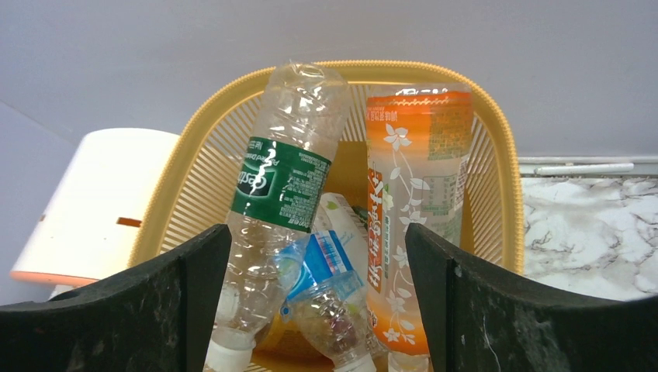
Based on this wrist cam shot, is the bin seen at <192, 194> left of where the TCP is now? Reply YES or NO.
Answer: YES
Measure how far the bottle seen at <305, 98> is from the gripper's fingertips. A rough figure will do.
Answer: About 12 cm from the bottle seen at <305, 98>.
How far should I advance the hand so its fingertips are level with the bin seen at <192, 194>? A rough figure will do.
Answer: I'd say 10 cm.
